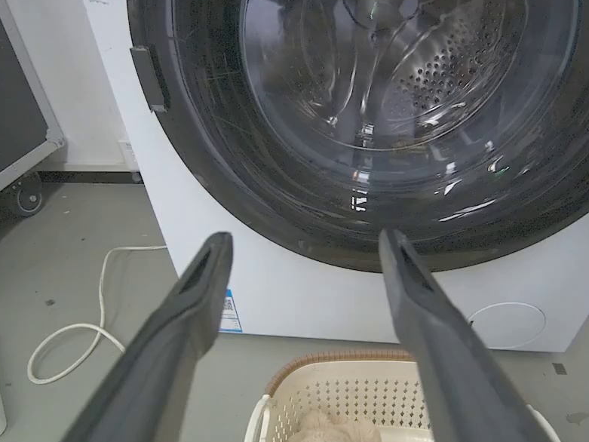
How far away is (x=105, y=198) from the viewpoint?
112.5cm

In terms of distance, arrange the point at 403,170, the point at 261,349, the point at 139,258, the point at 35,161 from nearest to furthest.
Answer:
the point at 403,170 → the point at 261,349 → the point at 139,258 → the point at 35,161

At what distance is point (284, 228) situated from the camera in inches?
16.98

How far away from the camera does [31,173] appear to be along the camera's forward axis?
1072 mm

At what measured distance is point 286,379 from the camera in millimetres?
436

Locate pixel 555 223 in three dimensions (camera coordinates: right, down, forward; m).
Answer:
(0.263, 0.003, 0.355)

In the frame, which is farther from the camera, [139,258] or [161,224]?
[139,258]

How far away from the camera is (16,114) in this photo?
3.182 ft

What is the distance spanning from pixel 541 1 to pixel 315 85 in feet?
0.727

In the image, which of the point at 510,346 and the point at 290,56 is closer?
the point at 290,56

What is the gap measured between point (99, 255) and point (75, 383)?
13.66 inches

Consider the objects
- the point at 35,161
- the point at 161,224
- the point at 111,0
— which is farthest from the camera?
the point at 35,161

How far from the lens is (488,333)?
538 millimetres

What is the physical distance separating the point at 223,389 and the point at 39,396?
1.013 feet

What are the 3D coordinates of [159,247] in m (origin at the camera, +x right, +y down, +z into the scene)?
(-0.320, 0.064, 0.895)

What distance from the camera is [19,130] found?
0.980 metres

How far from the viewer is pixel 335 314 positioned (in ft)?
1.850

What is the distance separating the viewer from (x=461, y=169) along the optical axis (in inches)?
15.46

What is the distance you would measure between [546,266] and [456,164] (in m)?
0.189

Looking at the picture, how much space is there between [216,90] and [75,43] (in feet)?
2.700

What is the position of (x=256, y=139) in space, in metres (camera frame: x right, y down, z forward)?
(-0.041, -0.087, 0.399)

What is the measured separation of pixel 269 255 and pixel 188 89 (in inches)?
9.36

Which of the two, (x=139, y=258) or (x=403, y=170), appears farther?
(x=139, y=258)
